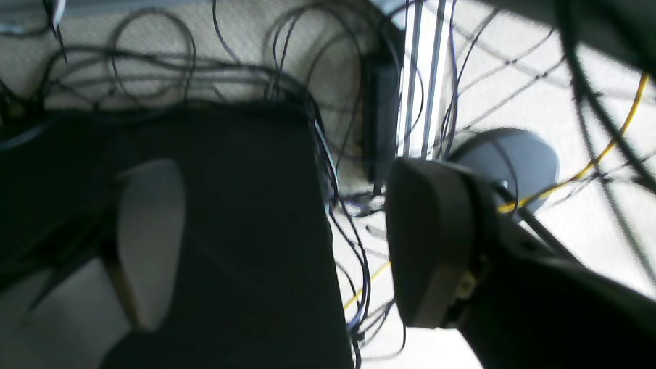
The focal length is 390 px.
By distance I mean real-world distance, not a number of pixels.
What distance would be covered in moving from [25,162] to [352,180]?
17.95 inches

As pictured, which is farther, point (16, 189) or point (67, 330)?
point (16, 189)

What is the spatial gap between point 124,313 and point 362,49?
54.2cm

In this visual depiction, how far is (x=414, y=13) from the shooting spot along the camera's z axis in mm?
539

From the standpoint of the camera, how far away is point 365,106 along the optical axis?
23.92 inches

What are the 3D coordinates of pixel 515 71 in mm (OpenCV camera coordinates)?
(277, -168, 625)

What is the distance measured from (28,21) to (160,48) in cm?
16.7

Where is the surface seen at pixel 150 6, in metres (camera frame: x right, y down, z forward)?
(-0.236, -0.234, 0.517)

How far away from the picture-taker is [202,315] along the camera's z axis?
0.27 meters

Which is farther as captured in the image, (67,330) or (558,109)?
(558,109)

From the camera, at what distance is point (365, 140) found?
2.052ft

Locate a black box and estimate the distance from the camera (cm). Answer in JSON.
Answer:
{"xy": [251, 250], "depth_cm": 32.6}

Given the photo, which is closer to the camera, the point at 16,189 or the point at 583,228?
the point at 16,189

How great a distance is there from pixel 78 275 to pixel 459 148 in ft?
2.14

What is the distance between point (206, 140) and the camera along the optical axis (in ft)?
1.63

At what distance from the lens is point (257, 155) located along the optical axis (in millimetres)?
465

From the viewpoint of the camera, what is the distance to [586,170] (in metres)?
0.72

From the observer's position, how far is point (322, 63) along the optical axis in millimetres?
576
